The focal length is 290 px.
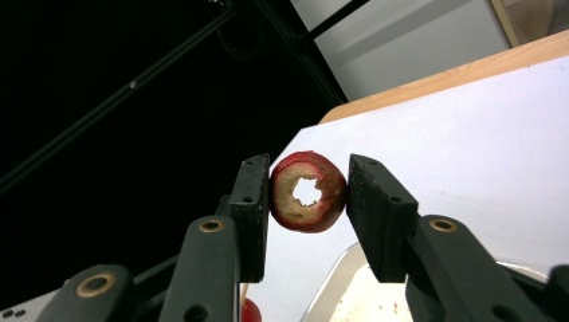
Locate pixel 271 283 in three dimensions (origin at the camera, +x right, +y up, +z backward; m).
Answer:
(-0.013, -0.133, -0.314)

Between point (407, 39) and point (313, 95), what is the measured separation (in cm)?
58.7

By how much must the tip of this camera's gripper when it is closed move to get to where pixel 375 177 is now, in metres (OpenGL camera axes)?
(0.017, 0.002, 0.030)

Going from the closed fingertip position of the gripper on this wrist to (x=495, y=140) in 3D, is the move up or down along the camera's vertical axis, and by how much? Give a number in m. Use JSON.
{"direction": "up", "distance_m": 0.025}

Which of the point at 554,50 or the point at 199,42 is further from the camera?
the point at 199,42

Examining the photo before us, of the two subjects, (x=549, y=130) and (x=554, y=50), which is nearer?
(x=549, y=130)

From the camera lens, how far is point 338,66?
1.92m

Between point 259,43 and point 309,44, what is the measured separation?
0.982 ft

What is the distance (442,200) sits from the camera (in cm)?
24.4

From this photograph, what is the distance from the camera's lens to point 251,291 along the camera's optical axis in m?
0.33

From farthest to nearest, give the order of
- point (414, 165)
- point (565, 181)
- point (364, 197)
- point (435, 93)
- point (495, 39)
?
point (495, 39)
point (435, 93)
point (414, 165)
point (565, 181)
point (364, 197)

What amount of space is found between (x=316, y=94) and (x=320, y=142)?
4.219ft

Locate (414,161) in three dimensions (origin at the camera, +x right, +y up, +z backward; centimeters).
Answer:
(13.8, -0.1, -30.9)

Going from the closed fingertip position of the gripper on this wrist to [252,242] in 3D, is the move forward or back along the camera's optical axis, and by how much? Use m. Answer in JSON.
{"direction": "back", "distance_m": 0.038}

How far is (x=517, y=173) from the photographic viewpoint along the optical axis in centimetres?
21.6

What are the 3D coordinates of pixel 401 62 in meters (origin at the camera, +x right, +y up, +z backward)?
(0.664, 0.554, -1.638)

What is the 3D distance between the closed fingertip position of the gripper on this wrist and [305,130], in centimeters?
54.0

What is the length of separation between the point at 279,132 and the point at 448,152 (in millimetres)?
1471

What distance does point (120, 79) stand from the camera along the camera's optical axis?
127.7cm

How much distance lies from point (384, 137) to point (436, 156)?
0.336ft

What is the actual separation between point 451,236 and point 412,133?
313mm

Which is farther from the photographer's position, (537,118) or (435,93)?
(435,93)

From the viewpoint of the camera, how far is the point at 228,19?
1524mm

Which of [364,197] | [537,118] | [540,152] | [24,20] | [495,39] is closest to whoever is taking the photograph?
[364,197]

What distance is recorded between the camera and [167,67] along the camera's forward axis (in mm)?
1368

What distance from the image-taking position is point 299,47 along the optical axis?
5.353 feet

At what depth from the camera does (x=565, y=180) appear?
190mm
